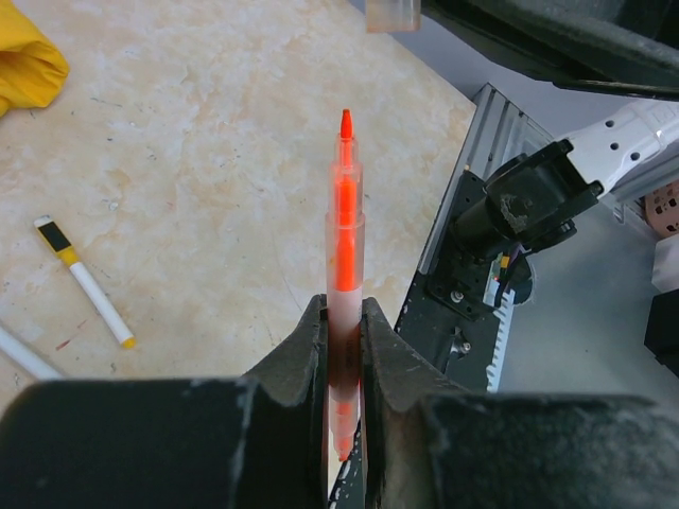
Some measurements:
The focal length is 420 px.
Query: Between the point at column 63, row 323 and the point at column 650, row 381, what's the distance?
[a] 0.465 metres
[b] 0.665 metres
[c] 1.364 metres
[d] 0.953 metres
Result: b
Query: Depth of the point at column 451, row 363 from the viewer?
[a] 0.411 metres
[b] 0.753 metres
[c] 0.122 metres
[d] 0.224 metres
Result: a
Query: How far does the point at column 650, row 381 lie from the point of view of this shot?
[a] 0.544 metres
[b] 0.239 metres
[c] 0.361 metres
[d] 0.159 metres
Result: a
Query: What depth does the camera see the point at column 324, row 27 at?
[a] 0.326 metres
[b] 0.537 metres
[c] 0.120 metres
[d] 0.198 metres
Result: b
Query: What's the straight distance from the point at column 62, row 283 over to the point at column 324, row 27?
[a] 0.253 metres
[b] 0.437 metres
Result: b
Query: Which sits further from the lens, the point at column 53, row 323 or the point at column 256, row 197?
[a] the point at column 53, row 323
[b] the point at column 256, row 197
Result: b
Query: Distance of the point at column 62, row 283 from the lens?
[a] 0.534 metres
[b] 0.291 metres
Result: b
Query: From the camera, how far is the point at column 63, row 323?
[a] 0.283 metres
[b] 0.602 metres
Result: a
